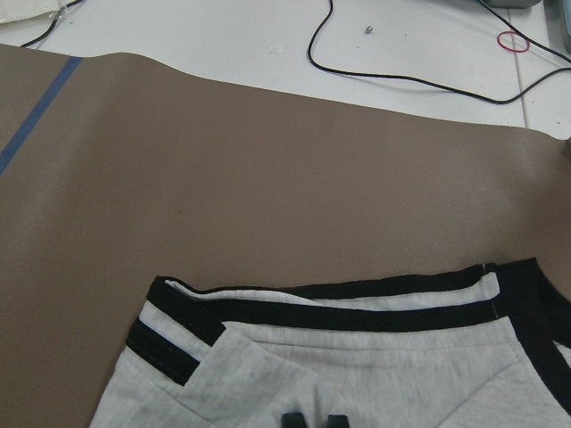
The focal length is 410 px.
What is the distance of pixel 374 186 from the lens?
0.265 metres

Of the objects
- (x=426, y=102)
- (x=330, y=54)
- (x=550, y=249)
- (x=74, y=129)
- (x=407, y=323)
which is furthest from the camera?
(x=330, y=54)

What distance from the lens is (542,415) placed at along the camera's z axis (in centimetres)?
19.7

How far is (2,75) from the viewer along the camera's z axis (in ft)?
0.994

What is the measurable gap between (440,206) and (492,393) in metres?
0.109

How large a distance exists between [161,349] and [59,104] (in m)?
0.199

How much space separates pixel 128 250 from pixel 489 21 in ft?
1.791

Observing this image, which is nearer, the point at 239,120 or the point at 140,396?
the point at 140,396

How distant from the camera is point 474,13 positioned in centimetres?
55.0

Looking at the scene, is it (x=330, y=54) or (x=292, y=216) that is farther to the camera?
(x=330, y=54)

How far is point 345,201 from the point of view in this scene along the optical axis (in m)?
0.259

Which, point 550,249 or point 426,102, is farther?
point 426,102

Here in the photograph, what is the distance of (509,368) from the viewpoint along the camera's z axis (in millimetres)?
209

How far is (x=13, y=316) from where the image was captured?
0.211 metres

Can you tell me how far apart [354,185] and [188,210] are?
4.12 inches

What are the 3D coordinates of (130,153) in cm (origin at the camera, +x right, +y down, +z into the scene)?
(-10.1, -4.1, 27.0)

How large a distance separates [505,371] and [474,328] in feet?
0.080

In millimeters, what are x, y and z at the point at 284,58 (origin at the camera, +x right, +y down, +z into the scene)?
(-2, -186, 488)

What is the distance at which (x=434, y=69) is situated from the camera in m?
0.490

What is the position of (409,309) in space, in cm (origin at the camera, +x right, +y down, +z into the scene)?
(6.6, 5.0, 22.1)

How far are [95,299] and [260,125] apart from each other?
15.2 cm

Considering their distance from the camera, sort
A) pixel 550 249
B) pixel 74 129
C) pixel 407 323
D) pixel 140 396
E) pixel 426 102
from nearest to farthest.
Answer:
pixel 140 396 → pixel 407 323 → pixel 550 249 → pixel 74 129 → pixel 426 102

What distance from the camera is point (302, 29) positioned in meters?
0.518
